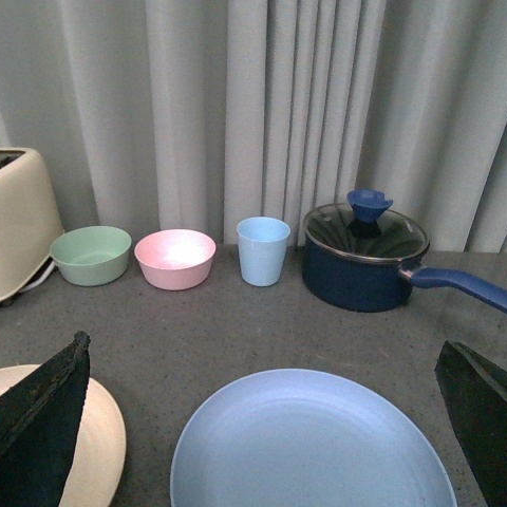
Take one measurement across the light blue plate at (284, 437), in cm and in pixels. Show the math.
Actual size ≈ 21.2 cm
Edge pixels: (181, 438), (425, 438)
Apparent size = 425 - 181 = 244 px
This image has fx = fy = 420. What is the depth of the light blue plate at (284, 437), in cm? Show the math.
Depth = focal length × actual size / apparent size = 420 × 21.2 / 244 = 36.5 cm
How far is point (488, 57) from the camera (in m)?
0.550
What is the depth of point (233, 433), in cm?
38.6
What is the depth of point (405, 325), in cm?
53.4
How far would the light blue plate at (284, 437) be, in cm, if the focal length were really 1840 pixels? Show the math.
Depth = focal length × actual size / apparent size = 1840 × 21.2 / 244 = 159.9 cm
